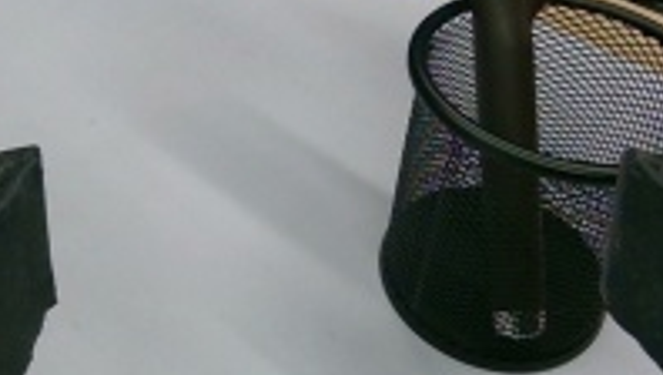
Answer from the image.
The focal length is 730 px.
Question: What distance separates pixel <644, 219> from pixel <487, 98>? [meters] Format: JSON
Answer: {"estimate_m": 0.145}

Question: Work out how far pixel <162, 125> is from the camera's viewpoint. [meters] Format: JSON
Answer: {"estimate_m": 0.329}

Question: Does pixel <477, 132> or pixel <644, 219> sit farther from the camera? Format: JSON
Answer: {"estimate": "pixel <477, 132>"}

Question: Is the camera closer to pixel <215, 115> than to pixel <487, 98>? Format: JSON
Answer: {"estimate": false}

